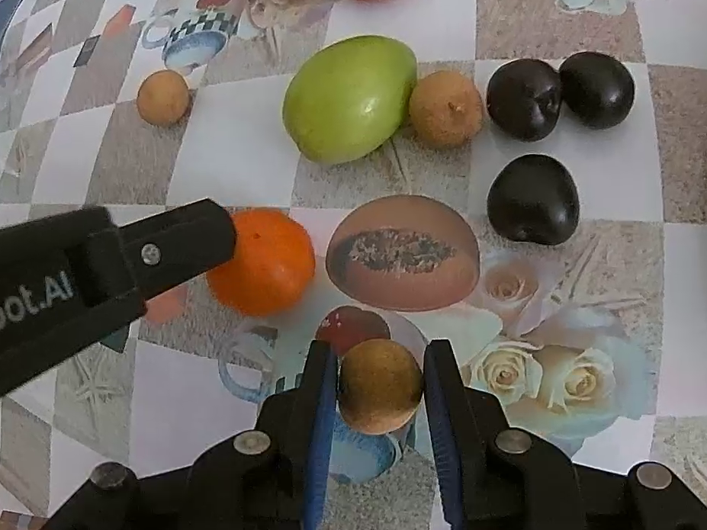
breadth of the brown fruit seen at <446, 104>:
2.4 cm
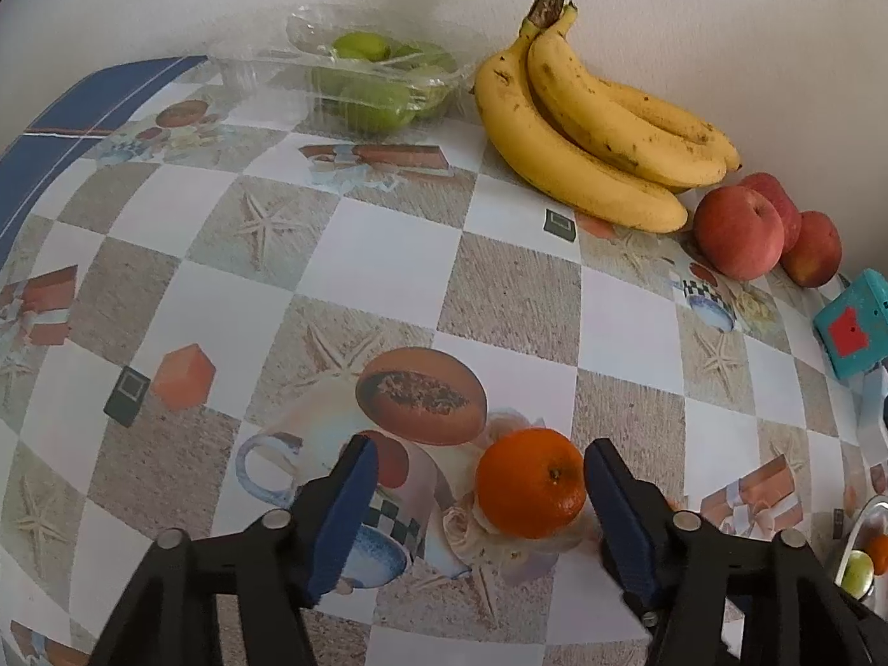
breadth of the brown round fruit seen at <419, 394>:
5.4 cm
